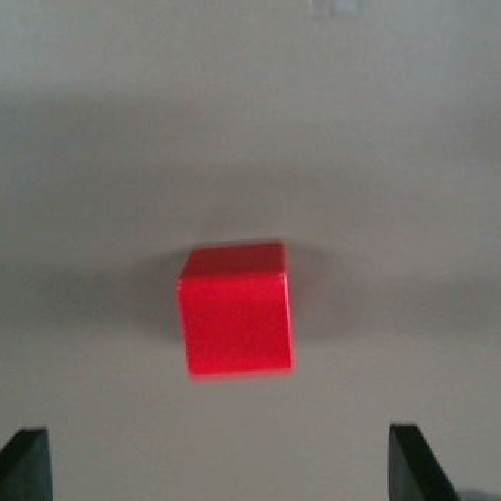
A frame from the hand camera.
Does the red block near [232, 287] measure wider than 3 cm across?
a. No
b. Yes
b. Yes
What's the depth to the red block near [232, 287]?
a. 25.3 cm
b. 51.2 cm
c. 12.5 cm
a. 25.3 cm
